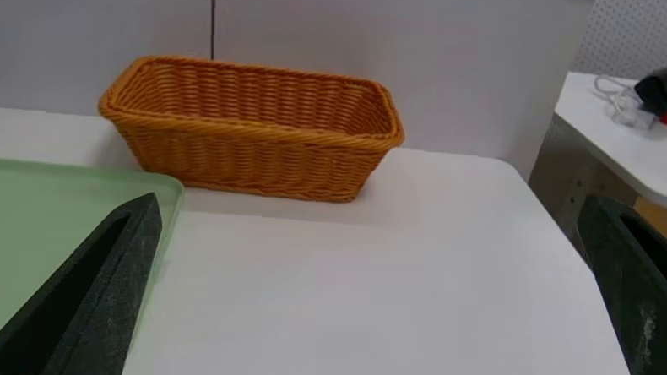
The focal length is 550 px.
The segment joining the spot at pixel <522, 281> and the orange basket located at <256, 146> has a length of 27.9 cm.
Between the spot at pixel <270, 163> and the spot at pixel <337, 104>, the greater distance from the camera belongs to the spot at pixel <337, 104>.
The distance from the camera to the orange basket located at <256, 146> comes out to 52.7 cm.
The spot at pixel <277, 105> appears at a camera distance of 67.9 cm.
